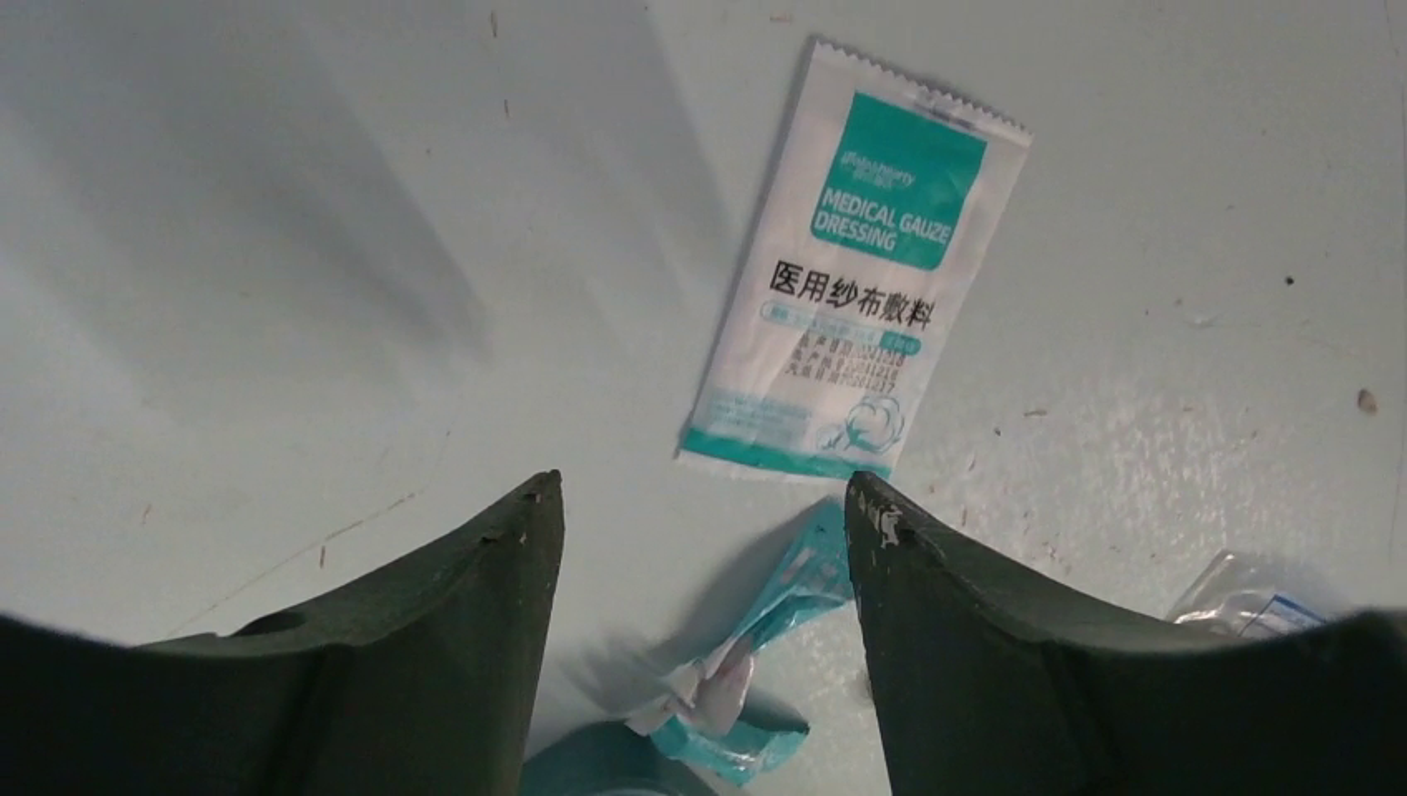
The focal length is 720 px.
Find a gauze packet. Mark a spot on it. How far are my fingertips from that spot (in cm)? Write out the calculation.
Where the fingertips would meet: pixel (700, 490), depth ≈ 14.9 cm
Gauze packet: pixel (901, 158), depth ≈ 16.1 cm
Ahead = object depth - fingertip depth = 16.1 - 14.9 = 1.2 cm
Right of the fingertips ≈ 4.5 cm
Down from the fingertips ≈ -7.3 cm
Total distance = √(ahead² + right² + down²) = √(1.2² + 4.5² + (-7.3)²) = 8.7 cm
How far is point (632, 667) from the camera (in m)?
0.211
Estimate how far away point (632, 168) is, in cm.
15.1
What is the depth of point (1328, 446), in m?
0.235
